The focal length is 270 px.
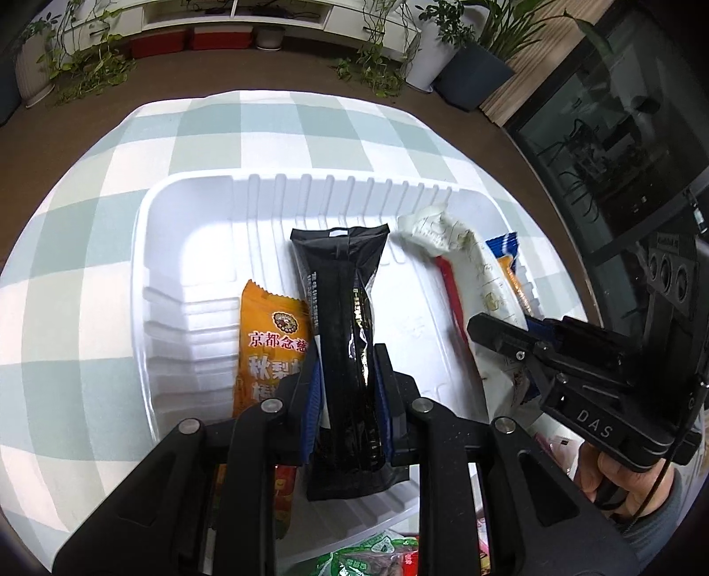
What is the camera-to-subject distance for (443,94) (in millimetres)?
1577

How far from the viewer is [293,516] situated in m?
0.099

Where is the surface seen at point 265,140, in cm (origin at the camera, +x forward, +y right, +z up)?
(19.0, -6.4, 11.4)

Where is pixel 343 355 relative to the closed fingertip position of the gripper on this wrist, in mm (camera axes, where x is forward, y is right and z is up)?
(-25, -1, 7)

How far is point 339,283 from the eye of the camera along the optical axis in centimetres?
12.0

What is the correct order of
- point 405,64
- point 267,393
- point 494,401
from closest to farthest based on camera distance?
point 267,393 < point 494,401 < point 405,64

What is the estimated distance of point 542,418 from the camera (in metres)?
0.183

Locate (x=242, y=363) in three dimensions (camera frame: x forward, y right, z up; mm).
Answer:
(118, -48, -37)

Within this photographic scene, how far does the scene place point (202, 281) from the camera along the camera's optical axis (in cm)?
13.5

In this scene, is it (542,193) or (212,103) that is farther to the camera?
(542,193)

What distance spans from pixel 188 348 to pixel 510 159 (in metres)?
2.278

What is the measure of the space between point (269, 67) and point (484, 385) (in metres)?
1.523

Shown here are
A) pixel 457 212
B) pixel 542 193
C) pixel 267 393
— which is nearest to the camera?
pixel 267 393

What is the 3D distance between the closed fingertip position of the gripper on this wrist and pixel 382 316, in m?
0.045

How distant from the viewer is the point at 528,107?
1689mm

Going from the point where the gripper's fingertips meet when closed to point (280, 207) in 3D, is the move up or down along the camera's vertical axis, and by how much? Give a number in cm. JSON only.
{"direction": "up", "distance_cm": 8.1}

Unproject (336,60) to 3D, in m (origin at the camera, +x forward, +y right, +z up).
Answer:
(1.232, -0.057, 1.333)

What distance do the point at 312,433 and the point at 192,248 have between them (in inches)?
4.66

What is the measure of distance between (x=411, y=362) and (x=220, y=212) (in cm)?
14.6

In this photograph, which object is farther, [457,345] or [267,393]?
[457,345]

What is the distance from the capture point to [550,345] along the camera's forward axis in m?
0.120

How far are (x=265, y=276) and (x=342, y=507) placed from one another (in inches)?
5.32

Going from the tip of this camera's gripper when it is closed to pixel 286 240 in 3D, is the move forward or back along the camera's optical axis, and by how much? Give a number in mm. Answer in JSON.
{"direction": "forward", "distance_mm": 31}

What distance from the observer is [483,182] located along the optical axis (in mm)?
289

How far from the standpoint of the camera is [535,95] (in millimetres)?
1547

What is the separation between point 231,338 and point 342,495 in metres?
0.095

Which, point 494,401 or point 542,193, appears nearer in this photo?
point 494,401
